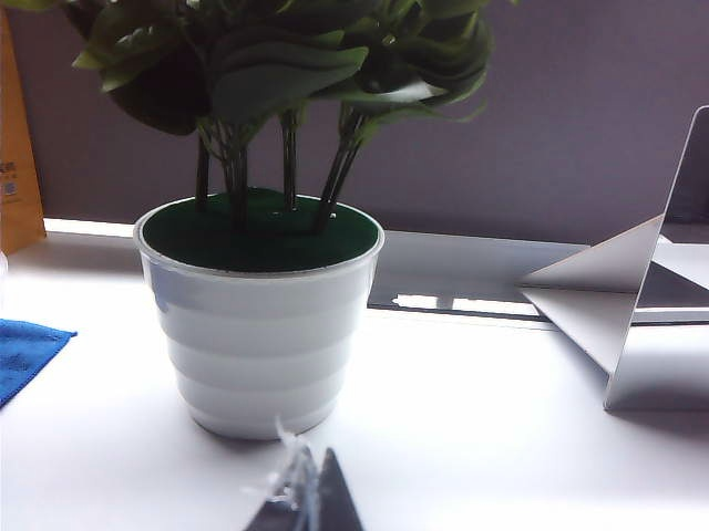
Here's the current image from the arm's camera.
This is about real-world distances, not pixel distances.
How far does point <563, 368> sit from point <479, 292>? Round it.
0.15 m.

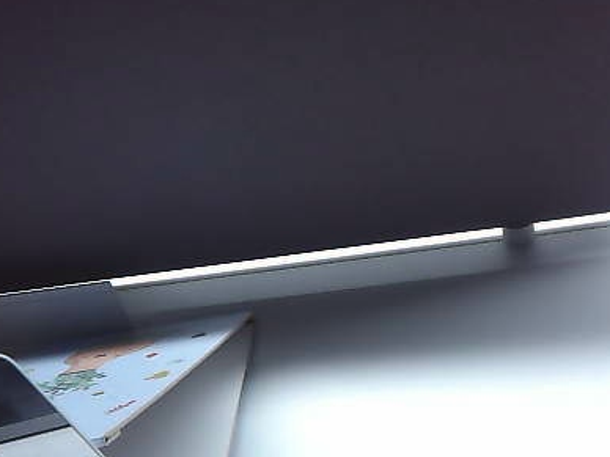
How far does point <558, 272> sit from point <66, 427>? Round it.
0.36 m.

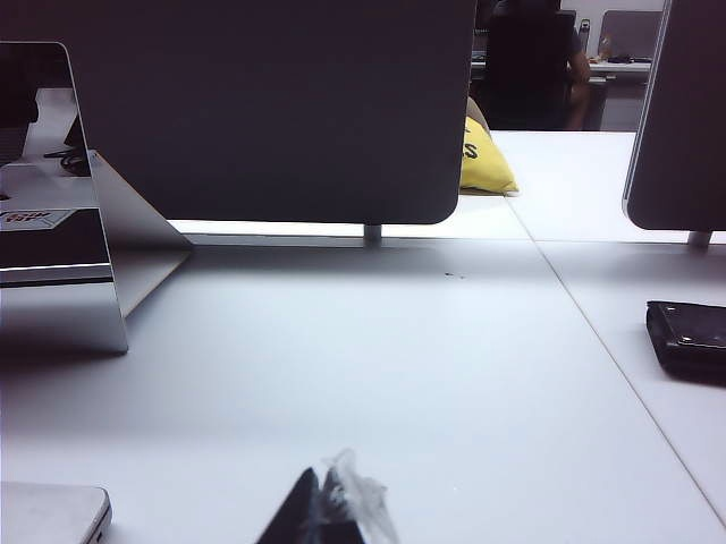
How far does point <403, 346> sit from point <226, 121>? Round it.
0.34 m.

